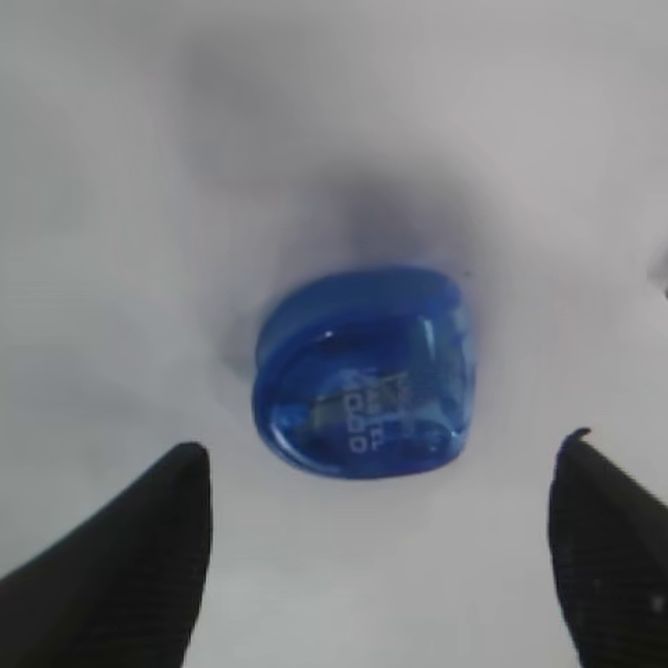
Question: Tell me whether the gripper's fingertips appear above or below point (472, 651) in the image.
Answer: above

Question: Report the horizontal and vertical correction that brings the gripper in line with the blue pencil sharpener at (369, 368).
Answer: left by 0.2 centimeters, up by 2.3 centimeters

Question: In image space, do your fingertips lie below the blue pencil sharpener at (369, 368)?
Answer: yes

